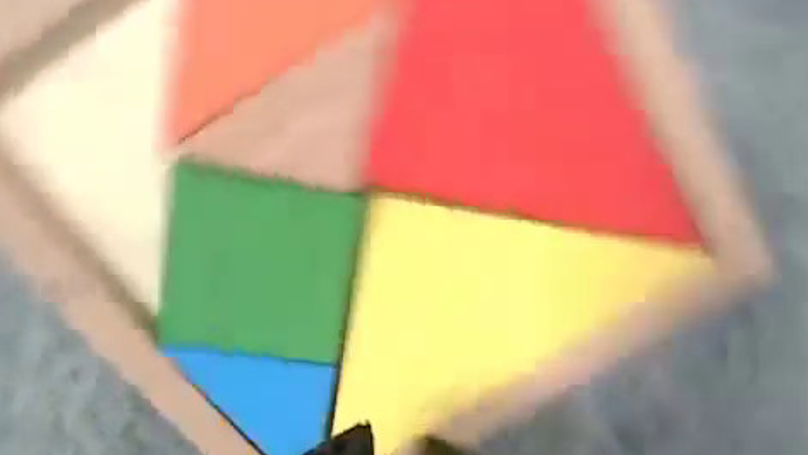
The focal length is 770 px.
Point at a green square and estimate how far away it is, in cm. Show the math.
Location: (263, 253)
Edge pixels: (167, 252), (351, 275)
Size in the image = sqrt((351 - 167)^2 + (275 - 252)^2) = 185 px
Physical size: about 3.4 cm
Distance from the camera = focal length * physical size / size in the image = 770 * 3.4 / 185 = 14.2 cm
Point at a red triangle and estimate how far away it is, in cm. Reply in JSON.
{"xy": [529, 109], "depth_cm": 14.1}
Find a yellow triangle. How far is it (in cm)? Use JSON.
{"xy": [494, 313], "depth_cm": 16.0}
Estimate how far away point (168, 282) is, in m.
0.148
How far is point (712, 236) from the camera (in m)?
0.154
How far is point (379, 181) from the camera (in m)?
0.144
